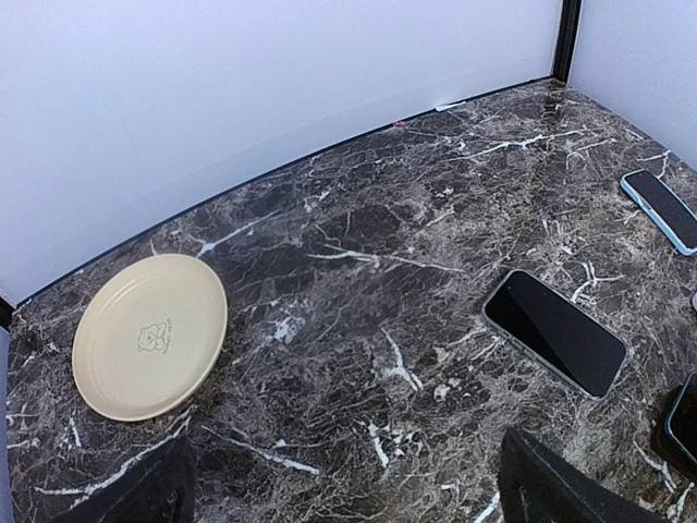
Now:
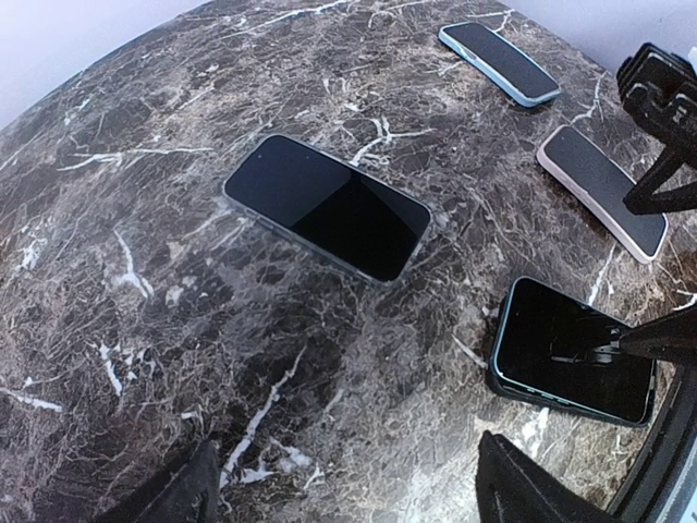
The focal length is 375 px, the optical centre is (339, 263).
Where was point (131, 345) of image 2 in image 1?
[400, 428]
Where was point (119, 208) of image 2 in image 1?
[383, 308]
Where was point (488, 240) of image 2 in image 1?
[658, 369]
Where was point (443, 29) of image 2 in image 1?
[624, 178]
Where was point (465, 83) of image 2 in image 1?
[643, 232]
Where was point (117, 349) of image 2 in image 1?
[386, 429]
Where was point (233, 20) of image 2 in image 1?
[453, 142]
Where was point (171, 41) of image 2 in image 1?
[400, 152]
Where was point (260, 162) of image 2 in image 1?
[510, 293]
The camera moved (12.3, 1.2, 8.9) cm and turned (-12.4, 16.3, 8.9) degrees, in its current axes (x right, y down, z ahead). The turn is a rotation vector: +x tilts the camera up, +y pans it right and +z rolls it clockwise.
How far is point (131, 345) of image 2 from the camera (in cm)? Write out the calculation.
In image 1: (400, 428)
Lens distortion: too large to triangulate
Depth ≈ 22.4 cm
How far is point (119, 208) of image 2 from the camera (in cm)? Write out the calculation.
In image 1: (383, 308)
Lens distortion: too large to triangulate
Depth ≈ 27.1 cm
